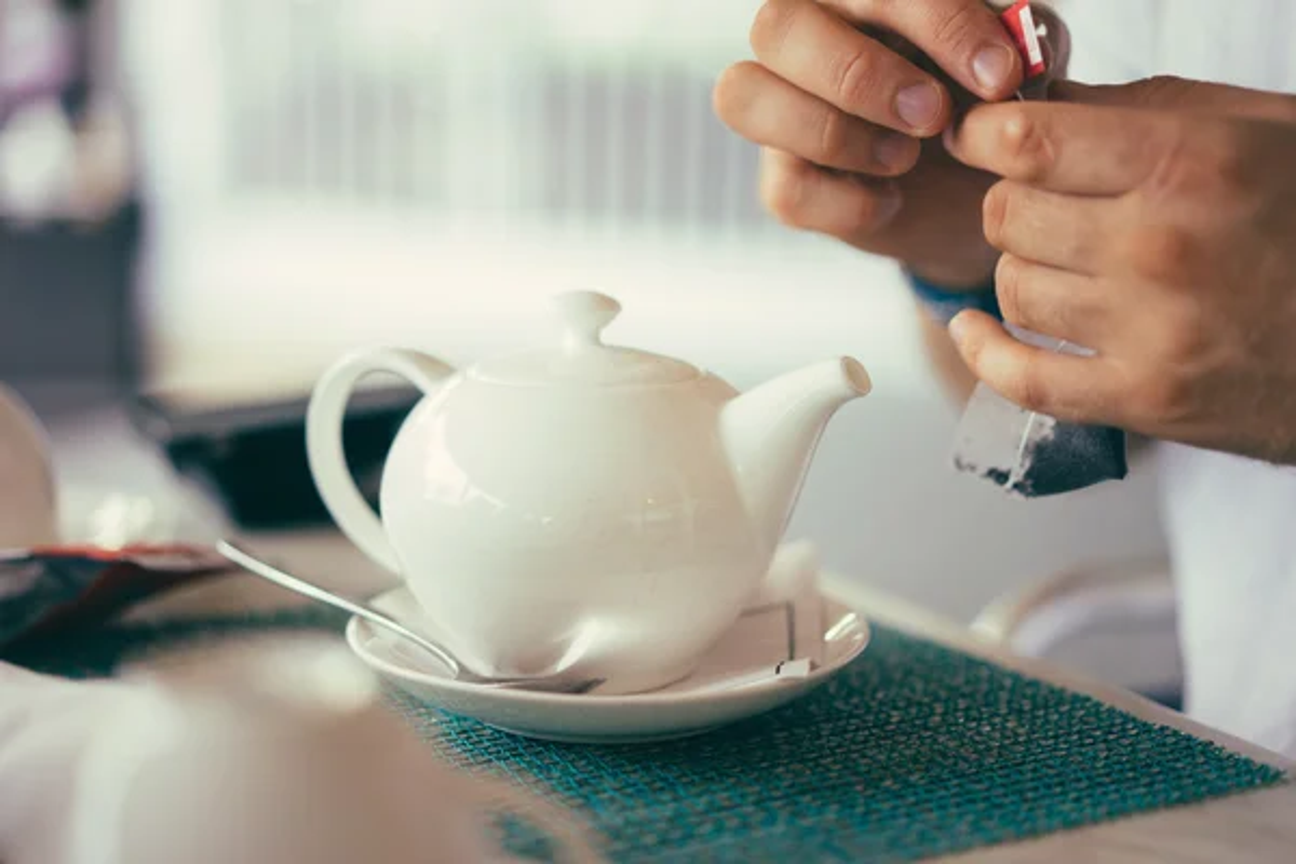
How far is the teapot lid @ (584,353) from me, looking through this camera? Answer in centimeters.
62.5 centimeters
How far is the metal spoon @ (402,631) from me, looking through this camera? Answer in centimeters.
62.5 centimeters
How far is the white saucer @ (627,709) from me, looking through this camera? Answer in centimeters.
57.4 centimeters
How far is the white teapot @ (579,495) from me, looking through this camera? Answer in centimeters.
58.9 centimeters
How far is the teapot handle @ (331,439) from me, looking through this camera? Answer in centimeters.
68.3 centimeters
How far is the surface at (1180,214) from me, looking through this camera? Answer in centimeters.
57.7 centimeters
